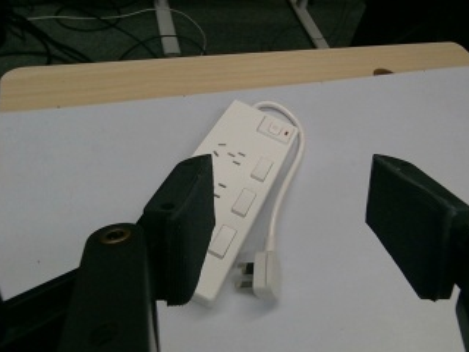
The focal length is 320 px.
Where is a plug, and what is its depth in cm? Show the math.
Location: (264, 269)
Edge pixels: (259, 253), (259, 297)
Size in pixels = 297 - 253 = 44 px
Real size ≈ 3.5 cm
Depth = focal length × real size / size in pixels = 320 × 3.5 / 44 = 25.5 cm
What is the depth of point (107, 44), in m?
1.426
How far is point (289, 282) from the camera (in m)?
0.295
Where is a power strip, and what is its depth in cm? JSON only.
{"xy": [251, 137], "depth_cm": 35.0}
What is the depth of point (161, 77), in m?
0.436
